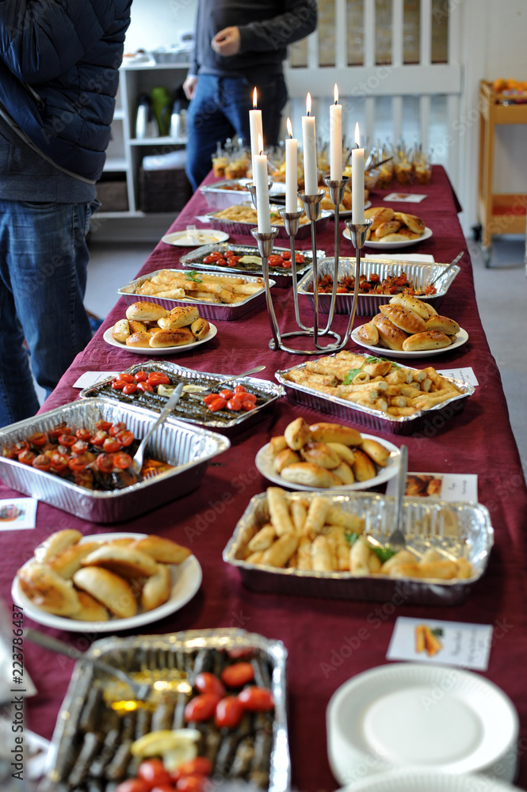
the plate of baked pastry @ (105,581) real-world length (feet) = 0.7
the food label card @ (441,642) length (feet) = 0.4
the foil serving tray @ (379,518) len (feet) = 1.1
